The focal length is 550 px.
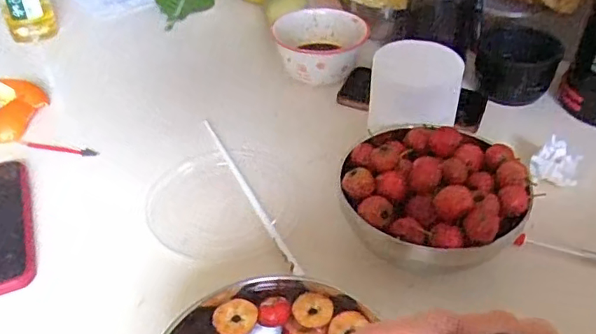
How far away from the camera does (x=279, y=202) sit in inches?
20.23

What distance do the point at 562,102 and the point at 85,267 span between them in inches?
20.17

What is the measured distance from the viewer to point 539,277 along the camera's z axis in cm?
43.2

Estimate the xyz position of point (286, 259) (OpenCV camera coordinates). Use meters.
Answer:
(-0.010, 0.076, 0.446)

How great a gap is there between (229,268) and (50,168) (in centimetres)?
22.8

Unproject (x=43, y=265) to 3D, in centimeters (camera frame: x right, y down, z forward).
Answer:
(-20.6, 8.0, 44.6)

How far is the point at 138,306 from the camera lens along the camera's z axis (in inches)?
16.75

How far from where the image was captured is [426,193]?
411 mm

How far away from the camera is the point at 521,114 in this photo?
0.607 meters

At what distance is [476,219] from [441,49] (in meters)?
0.203

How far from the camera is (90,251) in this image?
1.499ft

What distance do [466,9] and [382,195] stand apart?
0.301m

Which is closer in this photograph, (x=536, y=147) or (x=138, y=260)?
(x=138, y=260)

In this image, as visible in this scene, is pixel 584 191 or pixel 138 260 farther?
pixel 584 191

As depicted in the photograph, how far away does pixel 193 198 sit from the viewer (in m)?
0.502

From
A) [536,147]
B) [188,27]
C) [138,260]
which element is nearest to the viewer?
[138,260]

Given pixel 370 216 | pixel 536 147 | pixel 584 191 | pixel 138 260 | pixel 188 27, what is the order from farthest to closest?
pixel 188 27 > pixel 536 147 > pixel 584 191 > pixel 138 260 > pixel 370 216

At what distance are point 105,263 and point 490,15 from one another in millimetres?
492

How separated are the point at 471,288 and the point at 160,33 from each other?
1.661 feet

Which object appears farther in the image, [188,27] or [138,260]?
[188,27]

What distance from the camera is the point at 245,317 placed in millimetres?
353

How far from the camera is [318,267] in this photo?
0.470 metres

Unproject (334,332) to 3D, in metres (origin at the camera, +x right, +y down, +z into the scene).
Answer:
(0.023, 0.106, 0.344)
